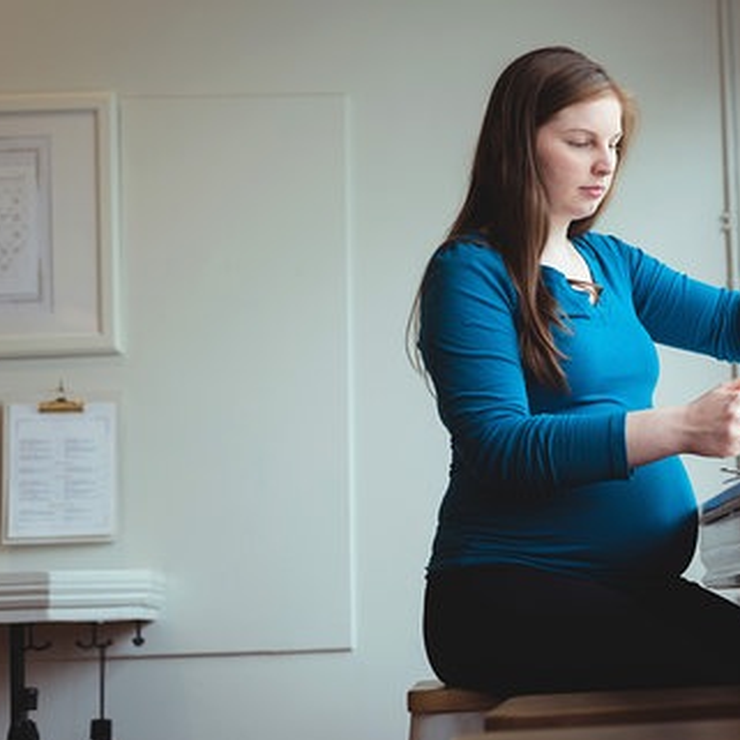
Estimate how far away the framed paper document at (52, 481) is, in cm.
393.6
